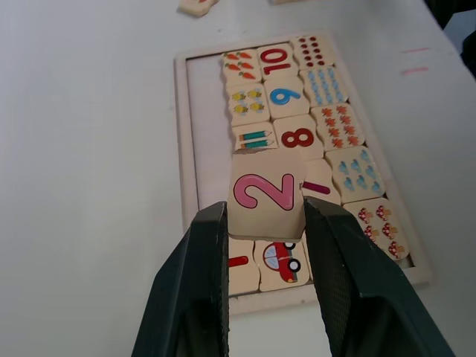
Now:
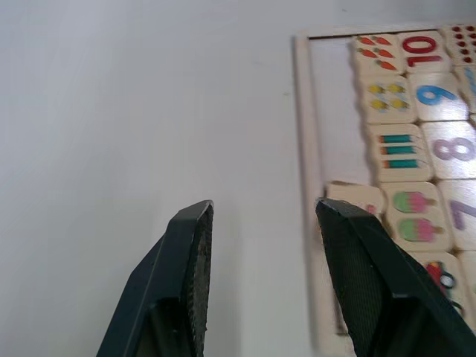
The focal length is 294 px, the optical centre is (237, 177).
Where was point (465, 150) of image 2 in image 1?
[306, 138]
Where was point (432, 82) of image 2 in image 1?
[282, 85]
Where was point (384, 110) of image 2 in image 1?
[244, 113]
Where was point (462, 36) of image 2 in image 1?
[306, 46]
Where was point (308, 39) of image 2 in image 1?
[186, 59]
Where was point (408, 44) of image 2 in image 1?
[265, 56]
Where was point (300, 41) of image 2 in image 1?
[180, 62]
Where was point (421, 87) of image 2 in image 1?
[274, 90]
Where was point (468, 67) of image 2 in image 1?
[310, 70]
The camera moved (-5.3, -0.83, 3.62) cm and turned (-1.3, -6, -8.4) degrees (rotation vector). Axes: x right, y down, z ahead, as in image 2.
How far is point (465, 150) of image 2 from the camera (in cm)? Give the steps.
In image 1: (306, 138)
Lens distortion: too large to triangulate
Depth ≈ 15.7 cm
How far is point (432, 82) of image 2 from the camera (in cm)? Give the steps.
In image 1: (282, 85)
Lens distortion: small
Corrected for the turn = (282, 85) rotated by (1.3, 6, 8.4) degrees = (329, 85)
Parallax in x = 329 − 432 = -103 px
Pixels from centre = 329 − 237 = 92 px
Depth = (focal length × move right − pixels from centre × move ahead) / parallax = (294 × (-5.3) − 92 × 3.62) / (-103) = (-1558.2 − 333.04) / (-103) = -1891.24 / (-103) = 18.4 cm
